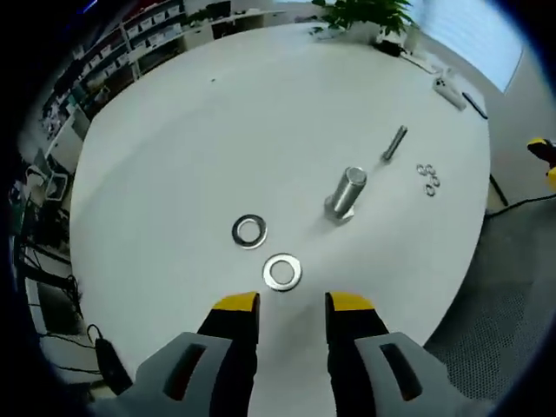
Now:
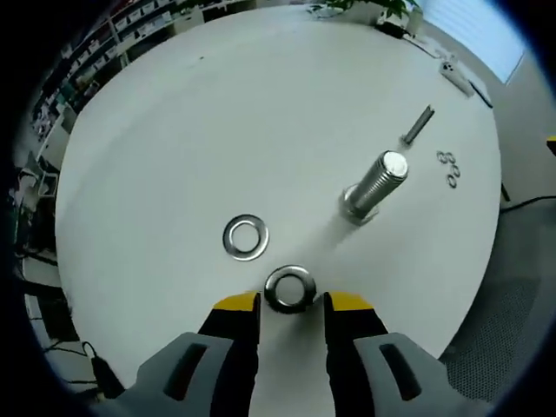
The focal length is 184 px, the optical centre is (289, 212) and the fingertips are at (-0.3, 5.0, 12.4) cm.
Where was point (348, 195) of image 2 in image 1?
[329, 200]
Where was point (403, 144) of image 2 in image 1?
[383, 161]
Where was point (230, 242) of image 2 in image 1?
[238, 235]
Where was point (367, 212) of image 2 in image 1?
[343, 214]
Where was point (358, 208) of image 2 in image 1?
[335, 210]
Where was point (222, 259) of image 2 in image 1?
[230, 248]
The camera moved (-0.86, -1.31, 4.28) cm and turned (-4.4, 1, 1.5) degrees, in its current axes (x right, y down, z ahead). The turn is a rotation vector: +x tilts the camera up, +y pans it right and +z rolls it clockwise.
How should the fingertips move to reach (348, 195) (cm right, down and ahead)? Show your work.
Match in image 1: (329, 200)
Lens distortion: small
Corrected for the turn = (329, 200) rotated by (4.4, -1, -1.5) degrees = (325, 185)
Shift in x = 325 − 348 = -23 px
Pixels from centre = 325 − 289 = 36 px
Depth = (focal length × move right − pixels from centre × move ahead) / shift = (184 × (-0.86) − 36 × 4.28) / (-23) = (-158.24 − 154.08) / (-23) = -312.32 / (-23) = 13.6 cm
Right of the camera = (x − centre x) × depth / focal length = (348 − 289) × 13.6 / 184 = 4.4 cm
Down from the camera = (y − centre y) × depth / focal length = (195 − 212) × 13.6 / 184 = -1.3 cm
From the fingertips = (right, down, depth) − fingertips = (4.4, -1.3, 13.6) − (-0.3, 5.0, 12.4) = (4.7, -6.3, 1.2) cm
Would closing now pinch that exact spot? no
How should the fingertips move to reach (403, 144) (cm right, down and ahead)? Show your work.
Match in image 1: (383, 161)
Lens distortion: too large to triangulate
Depth by eye ≈ 17.6 cm
Right of the camera ≈ 13.4 cm
Down from the camera ≈ -8.0 cm
From the fingertips = (right, down, depth) − fingertips = (13.4, -8.0, 17.6) − (-0.3, 5.0, 12.4) = (13.7, -13.0, 5.2) cm
Would closing now pinch that exact spot? no
